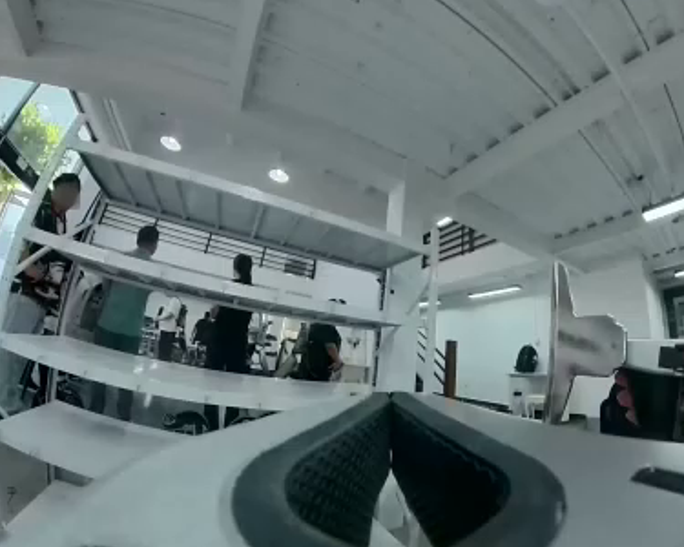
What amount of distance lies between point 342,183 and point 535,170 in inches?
86.08

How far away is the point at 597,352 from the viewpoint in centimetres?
17.6

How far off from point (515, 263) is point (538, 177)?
87.36 inches

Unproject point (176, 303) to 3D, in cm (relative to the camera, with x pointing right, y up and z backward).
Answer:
(-308.9, -57.5, -485.2)

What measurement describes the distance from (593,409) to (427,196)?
160.35 inches

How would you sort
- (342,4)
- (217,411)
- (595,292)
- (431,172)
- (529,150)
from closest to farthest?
(342,4) → (529,150) → (217,411) → (431,172) → (595,292)

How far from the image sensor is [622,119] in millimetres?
1219

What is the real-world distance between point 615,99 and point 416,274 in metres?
1.859

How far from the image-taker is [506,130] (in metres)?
1.739

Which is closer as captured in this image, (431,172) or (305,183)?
(431,172)

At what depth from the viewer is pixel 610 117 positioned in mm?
1256

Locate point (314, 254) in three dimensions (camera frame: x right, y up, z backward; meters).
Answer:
(-0.191, 0.132, -1.909)

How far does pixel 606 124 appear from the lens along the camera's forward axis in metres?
1.326

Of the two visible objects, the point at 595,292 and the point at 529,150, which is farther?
the point at 595,292

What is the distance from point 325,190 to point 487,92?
84.56 inches

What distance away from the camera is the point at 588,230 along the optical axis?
265.9 centimetres

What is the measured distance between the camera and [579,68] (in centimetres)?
105.4

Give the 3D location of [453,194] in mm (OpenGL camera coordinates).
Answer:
(1055, 765, -2415)

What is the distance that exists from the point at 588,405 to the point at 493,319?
2.398 meters

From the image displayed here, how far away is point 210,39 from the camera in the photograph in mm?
1396

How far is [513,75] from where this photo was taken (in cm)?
128.6

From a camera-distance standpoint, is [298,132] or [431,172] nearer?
[298,132]

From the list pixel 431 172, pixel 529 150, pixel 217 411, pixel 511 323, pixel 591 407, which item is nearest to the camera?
pixel 529 150
